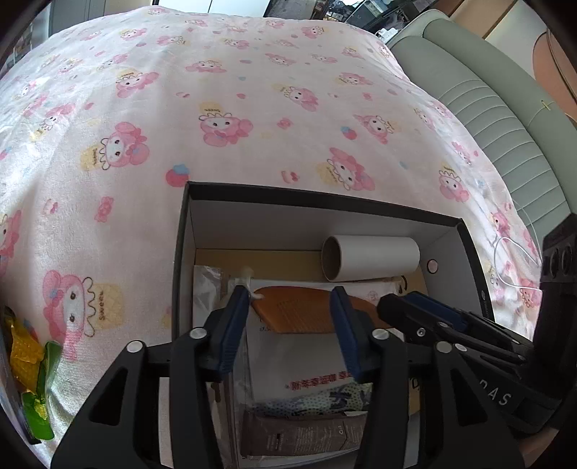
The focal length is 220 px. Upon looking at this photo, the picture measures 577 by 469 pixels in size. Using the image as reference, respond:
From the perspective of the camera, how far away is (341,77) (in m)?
0.451

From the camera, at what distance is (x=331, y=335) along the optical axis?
0.165m

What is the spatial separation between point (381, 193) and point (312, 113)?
190mm

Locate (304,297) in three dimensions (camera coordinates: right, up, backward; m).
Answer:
(0.011, -0.039, -0.134)

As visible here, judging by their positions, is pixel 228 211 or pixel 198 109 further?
pixel 198 109

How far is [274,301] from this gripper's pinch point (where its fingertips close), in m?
0.011

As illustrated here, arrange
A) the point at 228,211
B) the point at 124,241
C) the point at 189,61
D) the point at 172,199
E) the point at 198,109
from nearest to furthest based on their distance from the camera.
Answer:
the point at 228,211 < the point at 124,241 < the point at 172,199 < the point at 198,109 < the point at 189,61

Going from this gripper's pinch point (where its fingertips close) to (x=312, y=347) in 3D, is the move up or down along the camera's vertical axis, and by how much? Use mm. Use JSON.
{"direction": "down", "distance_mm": 53}

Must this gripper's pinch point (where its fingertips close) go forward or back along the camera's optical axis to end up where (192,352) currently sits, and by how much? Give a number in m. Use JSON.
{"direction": "back", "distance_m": 0.066}

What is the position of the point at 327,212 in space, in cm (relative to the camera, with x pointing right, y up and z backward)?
(3.0, 1.7, -16.5)

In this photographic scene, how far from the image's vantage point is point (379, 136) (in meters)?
0.364

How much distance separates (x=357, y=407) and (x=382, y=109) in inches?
20.39

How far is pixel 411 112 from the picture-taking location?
407mm

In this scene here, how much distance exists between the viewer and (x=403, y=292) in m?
0.235

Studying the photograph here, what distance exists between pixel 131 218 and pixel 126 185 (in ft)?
0.137

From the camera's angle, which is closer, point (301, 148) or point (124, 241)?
point (124, 241)

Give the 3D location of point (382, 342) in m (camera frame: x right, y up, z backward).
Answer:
(0.035, -0.040, -0.070)

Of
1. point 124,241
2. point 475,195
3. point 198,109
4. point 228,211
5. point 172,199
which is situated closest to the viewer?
point 228,211

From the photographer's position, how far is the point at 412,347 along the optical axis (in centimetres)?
6.9

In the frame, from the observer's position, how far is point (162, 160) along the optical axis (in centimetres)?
21.8

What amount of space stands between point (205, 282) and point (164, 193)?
110 mm

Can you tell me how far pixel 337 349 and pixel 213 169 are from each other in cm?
22.7

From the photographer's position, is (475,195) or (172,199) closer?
(172,199)

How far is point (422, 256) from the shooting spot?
275 mm

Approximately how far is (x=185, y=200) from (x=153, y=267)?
3.81 inches

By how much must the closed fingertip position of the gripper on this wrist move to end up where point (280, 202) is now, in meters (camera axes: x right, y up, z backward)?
(-0.005, 0.056, -0.018)

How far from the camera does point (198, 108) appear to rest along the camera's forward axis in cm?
27.3
